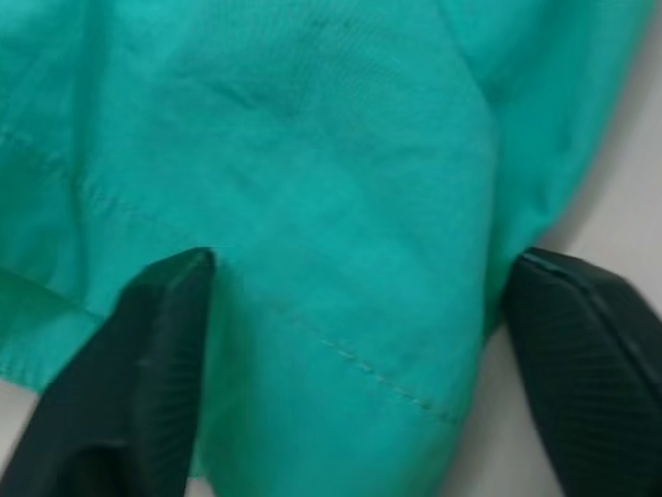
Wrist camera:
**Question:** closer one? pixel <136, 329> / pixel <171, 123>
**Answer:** pixel <136, 329>

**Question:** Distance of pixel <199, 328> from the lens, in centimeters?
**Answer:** 8.5 centimeters

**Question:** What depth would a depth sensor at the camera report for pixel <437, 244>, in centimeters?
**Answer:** 8.4 centimeters

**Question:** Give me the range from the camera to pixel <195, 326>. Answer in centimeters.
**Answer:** 8.3 centimeters

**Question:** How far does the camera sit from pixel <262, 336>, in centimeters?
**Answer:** 9.3 centimeters

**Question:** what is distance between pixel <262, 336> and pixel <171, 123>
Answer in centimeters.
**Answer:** 3.9 centimeters

